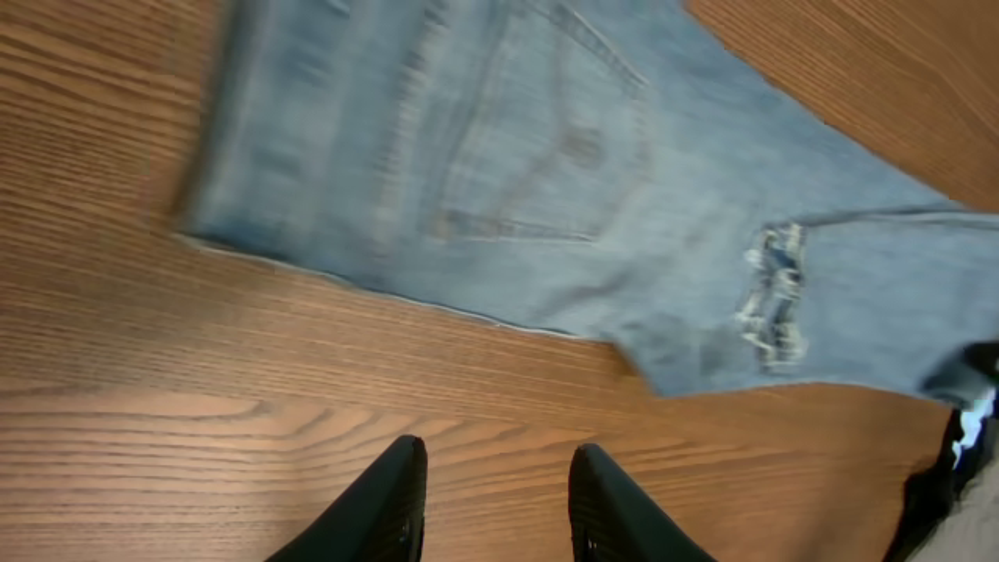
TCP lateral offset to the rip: 239 mm to the right.
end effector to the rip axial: 323 mm.
